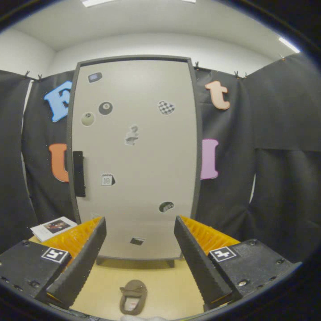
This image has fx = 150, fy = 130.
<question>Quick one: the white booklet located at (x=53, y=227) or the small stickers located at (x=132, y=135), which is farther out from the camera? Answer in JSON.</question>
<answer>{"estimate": "white booklet"}</answer>
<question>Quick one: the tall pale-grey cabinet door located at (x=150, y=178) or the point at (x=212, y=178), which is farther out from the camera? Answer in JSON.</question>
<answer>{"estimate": "point at (x=212, y=178)"}</answer>
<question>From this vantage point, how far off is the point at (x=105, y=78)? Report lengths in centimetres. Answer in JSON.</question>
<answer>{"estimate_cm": 37}</answer>
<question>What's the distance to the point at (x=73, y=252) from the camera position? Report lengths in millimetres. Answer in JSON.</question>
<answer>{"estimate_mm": 67}</answer>
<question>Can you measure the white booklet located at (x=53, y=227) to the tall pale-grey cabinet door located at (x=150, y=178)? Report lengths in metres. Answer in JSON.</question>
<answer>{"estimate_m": 0.66}</answer>
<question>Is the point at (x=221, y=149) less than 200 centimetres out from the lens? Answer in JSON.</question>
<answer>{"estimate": true}</answer>
